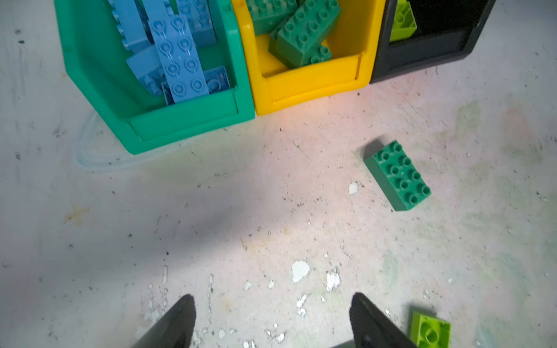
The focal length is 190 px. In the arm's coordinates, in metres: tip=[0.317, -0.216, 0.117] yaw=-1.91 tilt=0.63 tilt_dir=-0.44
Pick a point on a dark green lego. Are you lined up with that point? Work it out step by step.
Dark green lego: at (389, 164)
Where the gripper would land if it went straight down: (261, 261)
Error right in the image ≈ 0.133 m
Error up in the image ≈ 0.092 m
Image right, in the arm's axes = (cos(yaw), sin(yaw)) = (cos(-1.91), sin(-1.91)) = (-0.333, -0.943)
Image up, in the arm's axes = (-sin(yaw), cos(yaw)) = (0.943, -0.333)
Move = error right × image right + error up × image up = 0.133 × (-0.333, -0.943) + 0.092 × (0.943, -0.333) = (0.042, -0.156) m
Target = tip + move = (0.317, -0.216) + (0.042, -0.156) = (0.359, -0.372) m
Distance to move = √(0.042² + (-0.156)²) = 0.162 m
Lined up (within 0.02 m)? 0.162 ≥ 0.02, so no
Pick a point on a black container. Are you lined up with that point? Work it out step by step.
Black container: at (451, 22)
Where the gripper would land if it went straight down: (261, 261)
Error right in the image ≈ 0.206 m
Error up in the image ≈ 0.238 m
Image right, in the arm's axes = (cos(yaw), sin(yaw)) = (cos(-1.91), sin(-1.91)) = (-0.333, -0.943)
Image up, in the arm's axes = (-sin(yaw), cos(yaw)) = (0.943, -0.333)
Move = error right × image right + error up × image up = 0.206 × (-0.333, -0.943) + 0.238 × (0.943, -0.333) = (0.156, -0.274) m
Target = tip + move = (0.317, -0.216) + (0.156, -0.274) = (0.473, -0.490) m
Distance to move = √(0.156² + (-0.274)²) = 0.315 m
Lined up (within 0.02 m)? 0.315 ≥ 0.02, so no
